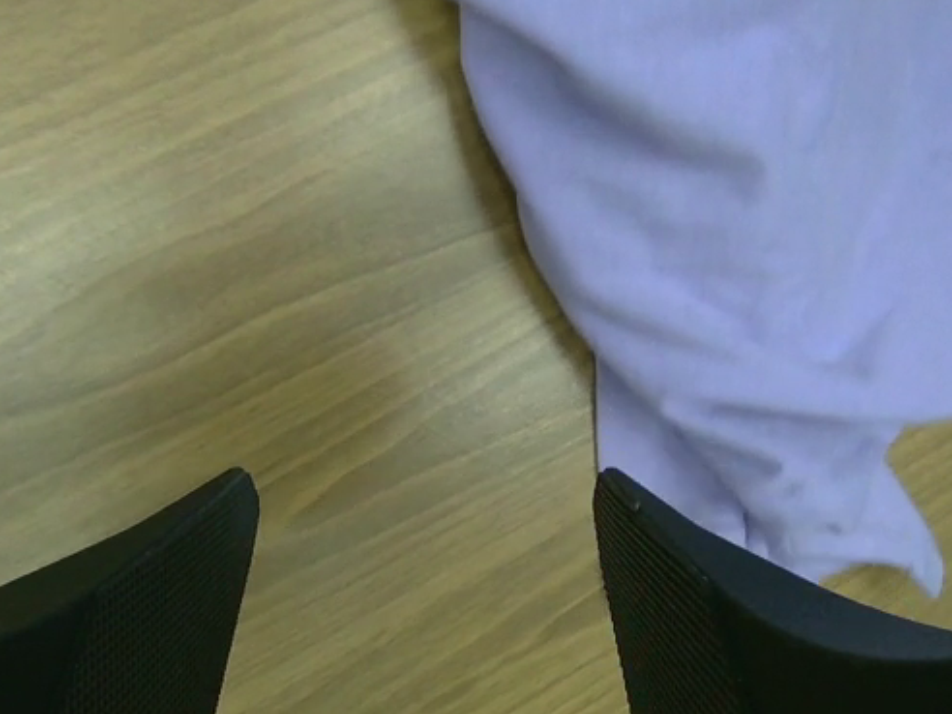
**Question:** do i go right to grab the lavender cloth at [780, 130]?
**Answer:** yes

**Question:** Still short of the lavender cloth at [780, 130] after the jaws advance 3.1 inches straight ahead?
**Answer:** yes

